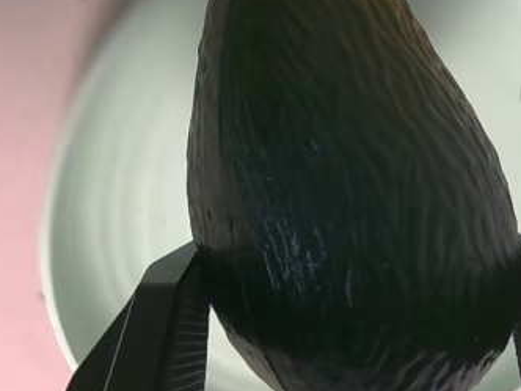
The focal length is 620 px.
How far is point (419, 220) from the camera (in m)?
0.09
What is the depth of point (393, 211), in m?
0.09
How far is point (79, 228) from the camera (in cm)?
17.7
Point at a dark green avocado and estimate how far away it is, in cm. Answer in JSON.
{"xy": [353, 219], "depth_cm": 9.2}
